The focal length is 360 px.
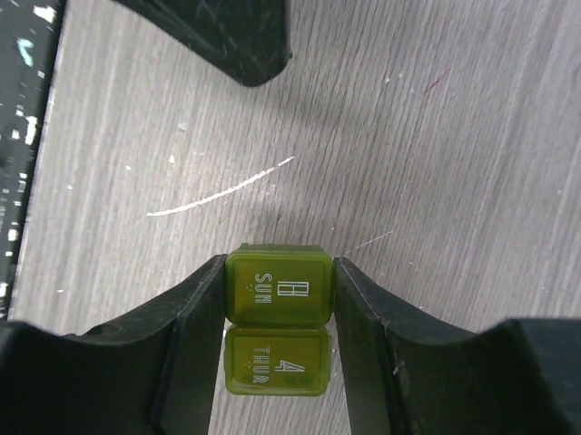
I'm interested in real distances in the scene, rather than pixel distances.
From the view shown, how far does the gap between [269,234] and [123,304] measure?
87 millimetres

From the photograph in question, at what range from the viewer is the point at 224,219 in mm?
181

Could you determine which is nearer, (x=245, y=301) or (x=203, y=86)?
(x=245, y=301)

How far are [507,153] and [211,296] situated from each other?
155 mm

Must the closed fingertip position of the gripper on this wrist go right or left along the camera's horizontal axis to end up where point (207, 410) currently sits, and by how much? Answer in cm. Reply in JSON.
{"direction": "left", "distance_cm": 2.2}

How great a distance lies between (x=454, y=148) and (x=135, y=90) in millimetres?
160

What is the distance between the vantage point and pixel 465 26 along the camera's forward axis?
167 millimetres

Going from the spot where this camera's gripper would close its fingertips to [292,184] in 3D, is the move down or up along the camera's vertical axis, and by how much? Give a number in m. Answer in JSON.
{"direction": "up", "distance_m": 0.036}

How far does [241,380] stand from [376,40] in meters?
0.16

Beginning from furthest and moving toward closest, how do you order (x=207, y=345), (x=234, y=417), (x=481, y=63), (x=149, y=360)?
1. (x=234, y=417)
2. (x=481, y=63)
3. (x=207, y=345)
4. (x=149, y=360)

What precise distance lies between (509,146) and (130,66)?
0.19 m

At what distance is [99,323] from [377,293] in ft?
0.52

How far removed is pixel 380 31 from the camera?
169mm

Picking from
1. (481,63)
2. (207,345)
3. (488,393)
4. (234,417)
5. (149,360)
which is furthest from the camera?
(234,417)

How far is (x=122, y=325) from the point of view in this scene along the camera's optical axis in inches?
3.04

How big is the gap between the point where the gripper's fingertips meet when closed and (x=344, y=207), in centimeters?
4.9

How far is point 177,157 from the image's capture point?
0.18 meters

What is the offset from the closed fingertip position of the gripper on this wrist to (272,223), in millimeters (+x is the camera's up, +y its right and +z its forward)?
(17, -4, 31)

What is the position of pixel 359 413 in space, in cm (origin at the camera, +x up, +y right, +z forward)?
(-5.1, 1.9, 9.3)

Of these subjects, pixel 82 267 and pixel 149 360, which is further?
pixel 82 267

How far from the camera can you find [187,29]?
6.9cm

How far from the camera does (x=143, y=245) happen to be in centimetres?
18.4

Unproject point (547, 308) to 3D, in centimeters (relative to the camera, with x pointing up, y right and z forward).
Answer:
(-4.4, 13.3, 17.8)

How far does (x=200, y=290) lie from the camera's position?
4.11 inches

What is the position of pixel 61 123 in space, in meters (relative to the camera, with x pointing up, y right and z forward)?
(0.050, -0.114, 0.180)

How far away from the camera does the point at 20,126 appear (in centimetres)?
18.0

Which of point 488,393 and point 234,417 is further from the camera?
point 234,417
